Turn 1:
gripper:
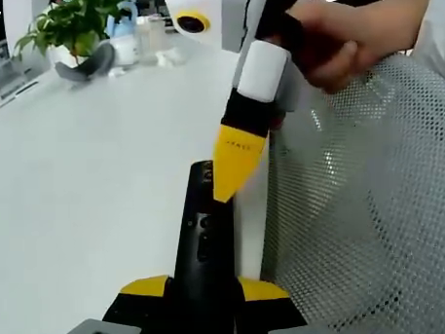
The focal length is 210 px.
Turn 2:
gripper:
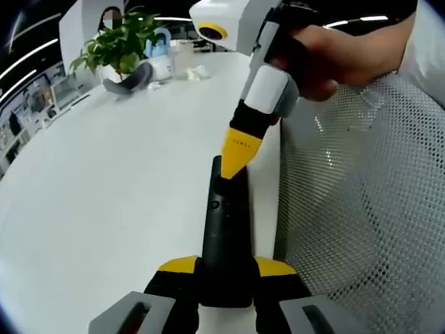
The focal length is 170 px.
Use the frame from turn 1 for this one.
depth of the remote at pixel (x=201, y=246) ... 116 mm
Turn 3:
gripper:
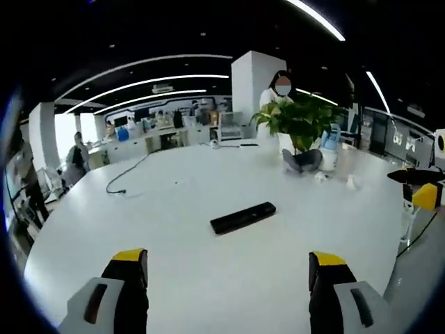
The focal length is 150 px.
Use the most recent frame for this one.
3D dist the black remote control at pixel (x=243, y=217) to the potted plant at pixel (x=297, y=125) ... 441 mm
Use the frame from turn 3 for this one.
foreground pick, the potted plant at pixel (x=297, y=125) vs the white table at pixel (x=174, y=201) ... the white table
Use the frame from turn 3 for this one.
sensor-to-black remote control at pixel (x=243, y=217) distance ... 301 mm
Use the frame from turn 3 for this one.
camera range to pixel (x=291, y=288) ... 157 mm
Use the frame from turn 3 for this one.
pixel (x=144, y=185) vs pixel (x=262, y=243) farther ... pixel (x=144, y=185)
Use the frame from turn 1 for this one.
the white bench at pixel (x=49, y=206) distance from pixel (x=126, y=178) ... 91 mm
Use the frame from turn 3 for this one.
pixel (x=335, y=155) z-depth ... 472 mm
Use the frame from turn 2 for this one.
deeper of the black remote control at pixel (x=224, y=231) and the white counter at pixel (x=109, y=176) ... the white counter
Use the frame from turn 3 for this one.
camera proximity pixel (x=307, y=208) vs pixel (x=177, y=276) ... pixel (x=177, y=276)
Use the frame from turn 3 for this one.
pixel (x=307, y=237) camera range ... 245 mm
